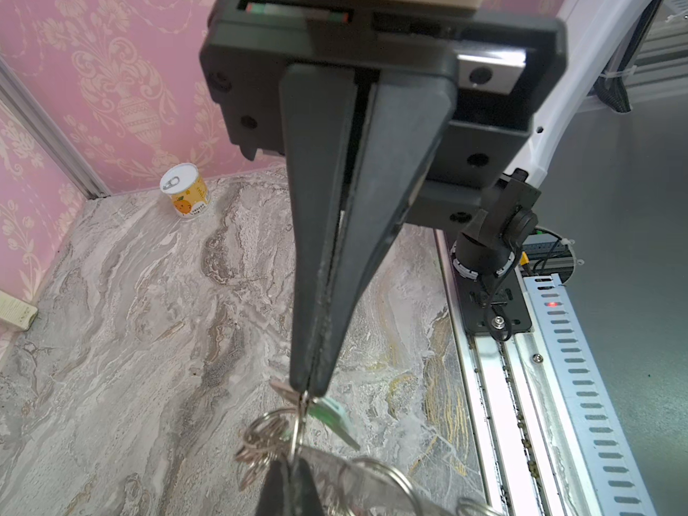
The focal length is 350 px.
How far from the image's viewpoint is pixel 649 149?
22.74 inches

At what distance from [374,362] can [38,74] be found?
29.54 inches

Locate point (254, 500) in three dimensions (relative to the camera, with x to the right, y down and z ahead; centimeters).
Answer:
(-9.9, 24.8, 36.8)

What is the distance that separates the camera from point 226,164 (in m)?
0.757

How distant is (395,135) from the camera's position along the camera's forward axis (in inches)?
3.70

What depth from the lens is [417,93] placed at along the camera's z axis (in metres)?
0.096

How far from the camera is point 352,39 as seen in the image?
0.100 metres

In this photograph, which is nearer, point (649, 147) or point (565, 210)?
point (565, 210)

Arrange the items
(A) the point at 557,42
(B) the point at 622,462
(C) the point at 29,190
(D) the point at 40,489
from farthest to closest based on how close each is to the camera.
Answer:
1. (C) the point at 29,190
2. (D) the point at 40,489
3. (B) the point at 622,462
4. (A) the point at 557,42

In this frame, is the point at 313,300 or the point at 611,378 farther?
the point at 611,378

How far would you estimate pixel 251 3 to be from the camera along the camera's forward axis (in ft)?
0.345

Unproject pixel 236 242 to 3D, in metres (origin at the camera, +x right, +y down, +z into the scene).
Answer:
(-0.186, -0.024, 0.589)

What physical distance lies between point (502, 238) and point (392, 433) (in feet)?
0.751

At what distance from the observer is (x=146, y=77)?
610 mm

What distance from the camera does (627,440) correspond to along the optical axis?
0.375 meters

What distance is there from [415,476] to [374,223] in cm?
35.8

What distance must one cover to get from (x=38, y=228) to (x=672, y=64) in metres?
1.153
